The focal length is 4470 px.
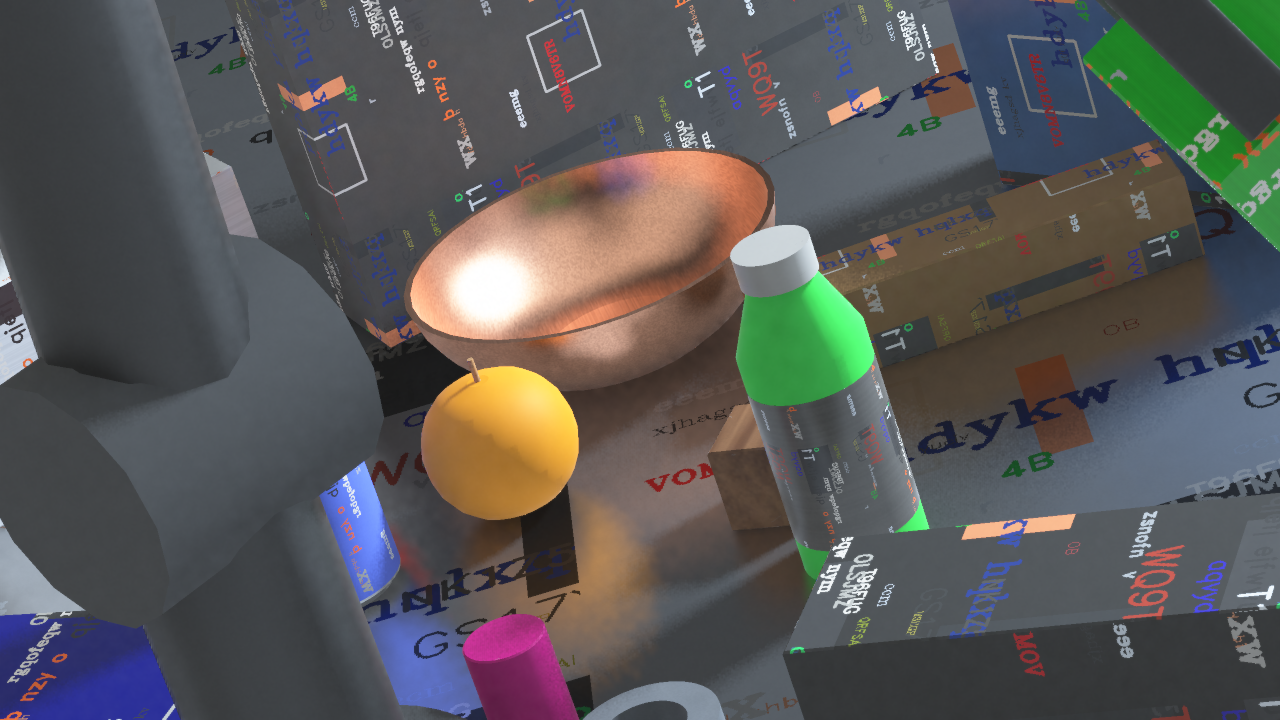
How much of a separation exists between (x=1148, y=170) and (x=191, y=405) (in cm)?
50.4

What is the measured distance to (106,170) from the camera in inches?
55.69

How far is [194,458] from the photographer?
145.2cm

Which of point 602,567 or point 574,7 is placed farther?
point 574,7

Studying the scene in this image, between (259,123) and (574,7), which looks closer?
(574,7)

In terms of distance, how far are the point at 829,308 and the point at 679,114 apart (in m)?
0.379

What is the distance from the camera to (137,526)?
4.754 feet

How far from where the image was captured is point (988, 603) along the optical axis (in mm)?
1478

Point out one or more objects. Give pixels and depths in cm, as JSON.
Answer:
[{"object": "bottle", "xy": [819, 399], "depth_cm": 162.7}]

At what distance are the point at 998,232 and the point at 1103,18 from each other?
0.104 metres

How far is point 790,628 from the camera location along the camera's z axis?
1.648 m

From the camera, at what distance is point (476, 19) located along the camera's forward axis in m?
1.932

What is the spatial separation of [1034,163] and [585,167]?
0.197 metres

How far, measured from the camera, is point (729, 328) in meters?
1.880

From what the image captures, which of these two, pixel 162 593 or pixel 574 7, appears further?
pixel 574 7

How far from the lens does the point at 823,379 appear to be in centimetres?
162.4

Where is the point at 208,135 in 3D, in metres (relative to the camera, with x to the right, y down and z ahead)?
(-0.217, -0.113, 2.243)

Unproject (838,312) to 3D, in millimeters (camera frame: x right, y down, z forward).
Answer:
(72, -17, 1628)
